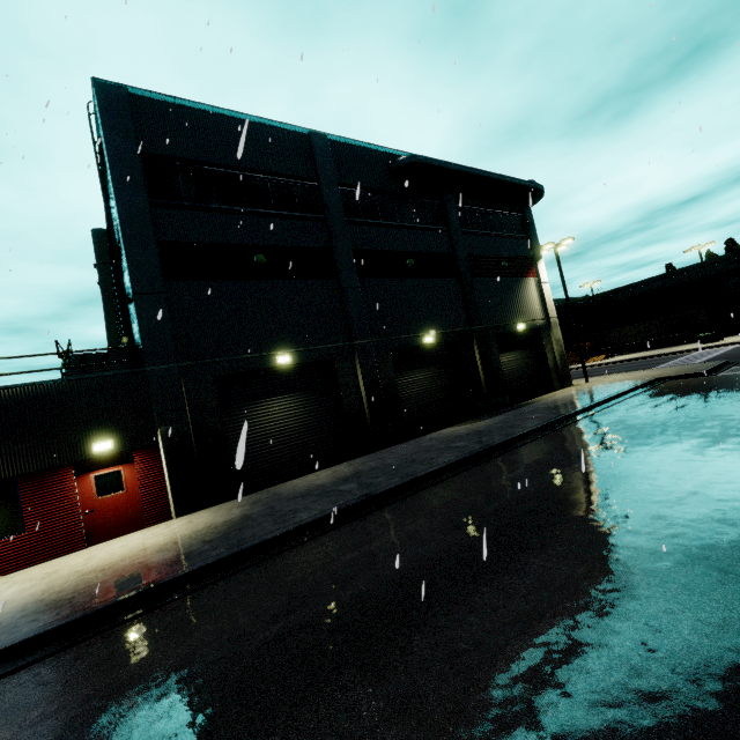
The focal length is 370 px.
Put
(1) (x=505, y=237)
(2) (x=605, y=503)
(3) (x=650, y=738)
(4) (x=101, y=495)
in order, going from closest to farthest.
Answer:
(3) (x=650, y=738)
(2) (x=605, y=503)
(4) (x=101, y=495)
(1) (x=505, y=237)

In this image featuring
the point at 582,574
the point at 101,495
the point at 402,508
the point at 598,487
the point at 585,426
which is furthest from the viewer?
the point at 585,426

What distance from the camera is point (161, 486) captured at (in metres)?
11.9

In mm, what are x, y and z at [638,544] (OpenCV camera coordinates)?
(3965, 2567, 5457)

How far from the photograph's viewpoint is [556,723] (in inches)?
122

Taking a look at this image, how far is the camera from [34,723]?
4.41 meters

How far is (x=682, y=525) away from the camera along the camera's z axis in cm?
570

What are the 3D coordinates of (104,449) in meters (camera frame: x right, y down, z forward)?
(-8.03, 2.40, 11.20)

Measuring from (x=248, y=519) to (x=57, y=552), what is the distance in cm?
555

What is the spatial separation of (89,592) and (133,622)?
5.99 ft

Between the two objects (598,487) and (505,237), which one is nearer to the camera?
(598,487)

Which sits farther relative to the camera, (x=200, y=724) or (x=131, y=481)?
(x=131, y=481)

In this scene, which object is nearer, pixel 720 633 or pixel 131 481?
pixel 720 633

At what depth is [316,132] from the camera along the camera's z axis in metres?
17.1

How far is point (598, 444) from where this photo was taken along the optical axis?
36.2ft

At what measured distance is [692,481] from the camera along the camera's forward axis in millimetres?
7176

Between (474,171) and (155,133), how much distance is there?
16.2 m

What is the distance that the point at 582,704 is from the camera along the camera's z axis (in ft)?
10.6

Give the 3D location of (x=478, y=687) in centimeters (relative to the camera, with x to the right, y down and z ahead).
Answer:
(106, 310, 361)

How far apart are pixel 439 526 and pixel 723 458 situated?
6343mm

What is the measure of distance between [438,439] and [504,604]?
36.7ft

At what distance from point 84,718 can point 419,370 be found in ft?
53.6

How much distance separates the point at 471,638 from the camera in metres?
4.27
